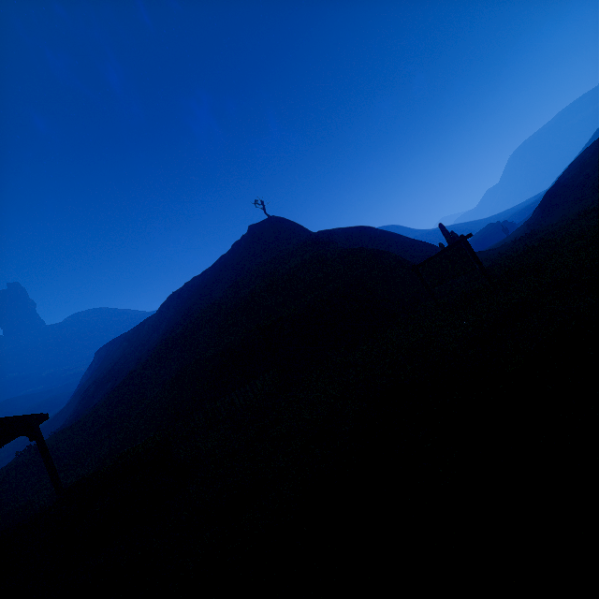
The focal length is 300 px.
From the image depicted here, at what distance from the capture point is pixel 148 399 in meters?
22.6

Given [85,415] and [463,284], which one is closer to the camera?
[463,284]

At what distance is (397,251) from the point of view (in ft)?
123

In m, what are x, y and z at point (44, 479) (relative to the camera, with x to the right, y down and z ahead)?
(-16.70, 11.80, 19.61)

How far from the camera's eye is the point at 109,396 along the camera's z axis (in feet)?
97.6

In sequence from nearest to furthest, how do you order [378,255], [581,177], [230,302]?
[378,255]
[230,302]
[581,177]

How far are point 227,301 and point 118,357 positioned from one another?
113 feet

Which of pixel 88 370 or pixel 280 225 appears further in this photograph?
pixel 88 370

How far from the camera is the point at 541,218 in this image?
35906mm

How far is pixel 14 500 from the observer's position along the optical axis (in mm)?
18625

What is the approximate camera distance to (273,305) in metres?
20.8

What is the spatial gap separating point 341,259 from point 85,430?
24118 millimetres

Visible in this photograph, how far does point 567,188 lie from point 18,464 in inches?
2221

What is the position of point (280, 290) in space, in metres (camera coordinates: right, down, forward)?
(-1.36, -0.63, 21.27)

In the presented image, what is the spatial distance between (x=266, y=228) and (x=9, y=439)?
38.8m

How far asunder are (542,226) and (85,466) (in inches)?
1768

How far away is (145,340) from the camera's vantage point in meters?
50.4

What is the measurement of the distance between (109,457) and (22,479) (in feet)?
27.2

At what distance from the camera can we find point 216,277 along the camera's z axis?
43500mm

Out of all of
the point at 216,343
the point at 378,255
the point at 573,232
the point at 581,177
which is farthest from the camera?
the point at 581,177

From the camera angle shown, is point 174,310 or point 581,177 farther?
point 174,310

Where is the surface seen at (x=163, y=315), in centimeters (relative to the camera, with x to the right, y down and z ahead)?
(-2440, 293, 5366)

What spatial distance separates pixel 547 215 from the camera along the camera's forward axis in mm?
34094
